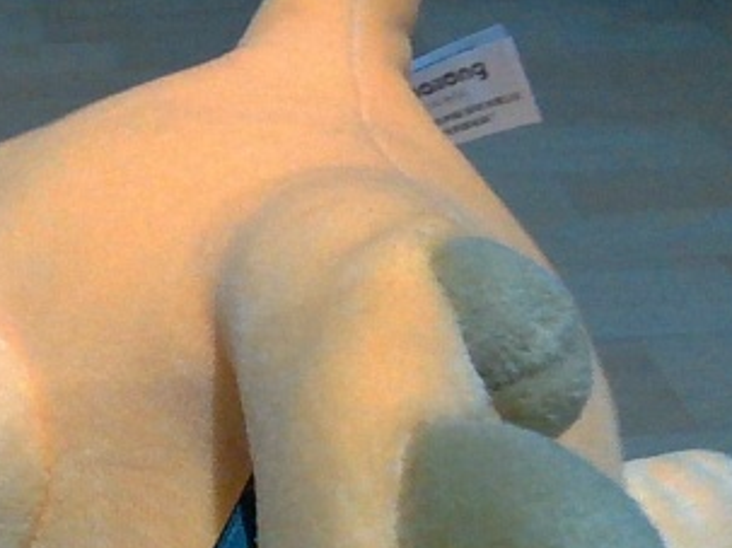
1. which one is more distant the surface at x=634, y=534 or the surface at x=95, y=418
the surface at x=95, y=418
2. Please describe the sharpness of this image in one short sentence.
The image is somewhat soft and grainy, with little fine detail.
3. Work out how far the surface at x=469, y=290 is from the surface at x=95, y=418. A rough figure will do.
6 cm
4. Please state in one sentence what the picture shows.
The picture shows a close view of a pale orange plush item with grey-green rounded parts and a printed label attached.
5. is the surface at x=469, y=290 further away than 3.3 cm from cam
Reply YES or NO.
YES
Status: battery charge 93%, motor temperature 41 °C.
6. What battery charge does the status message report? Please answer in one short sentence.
The reported battery charge is 93%.
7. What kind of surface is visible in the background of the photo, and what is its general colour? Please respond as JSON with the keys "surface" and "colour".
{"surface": "wood-look planks", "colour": "grey"}
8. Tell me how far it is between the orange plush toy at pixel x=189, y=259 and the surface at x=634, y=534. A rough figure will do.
7 cm
